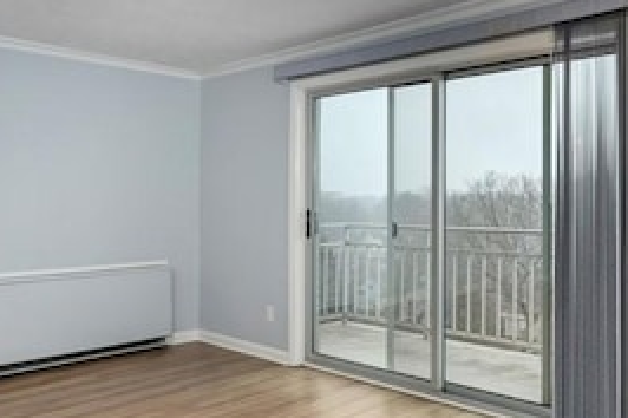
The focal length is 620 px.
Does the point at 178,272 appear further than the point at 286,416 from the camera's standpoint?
Yes

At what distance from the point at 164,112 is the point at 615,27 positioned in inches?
153

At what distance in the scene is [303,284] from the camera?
482cm

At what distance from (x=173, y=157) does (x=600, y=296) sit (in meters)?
3.92

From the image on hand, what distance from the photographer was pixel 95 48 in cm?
500

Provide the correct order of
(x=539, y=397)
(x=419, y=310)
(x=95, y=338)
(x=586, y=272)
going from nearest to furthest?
(x=586, y=272)
(x=539, y=397)
(x=419, y=310)
(x=95, y=338)

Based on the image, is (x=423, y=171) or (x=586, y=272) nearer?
(x=586, y=272)

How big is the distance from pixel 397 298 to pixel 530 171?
4.33 feet

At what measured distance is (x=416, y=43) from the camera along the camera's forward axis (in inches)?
146

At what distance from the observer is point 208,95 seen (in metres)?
5.72

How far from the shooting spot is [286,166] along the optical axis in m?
4.88

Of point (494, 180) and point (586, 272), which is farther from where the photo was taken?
point (494, 180)

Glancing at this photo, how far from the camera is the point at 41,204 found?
5.05 m

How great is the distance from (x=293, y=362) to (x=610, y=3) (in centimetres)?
334

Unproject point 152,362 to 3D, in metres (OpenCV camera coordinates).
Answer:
(-1.15, 1.16, 5.07)

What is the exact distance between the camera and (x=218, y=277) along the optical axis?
5.60 m

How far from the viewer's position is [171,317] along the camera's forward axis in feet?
17.9

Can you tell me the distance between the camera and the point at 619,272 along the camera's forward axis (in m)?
2.74

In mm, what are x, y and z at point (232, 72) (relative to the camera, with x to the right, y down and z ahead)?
(-618, -1150, 5431)

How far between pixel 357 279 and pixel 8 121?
8.89ft

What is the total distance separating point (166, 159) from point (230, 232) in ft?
2.75

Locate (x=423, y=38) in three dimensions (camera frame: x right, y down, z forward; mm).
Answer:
(681, -1018, 3660)

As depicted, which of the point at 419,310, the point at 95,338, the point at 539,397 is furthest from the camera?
the point at 95,338
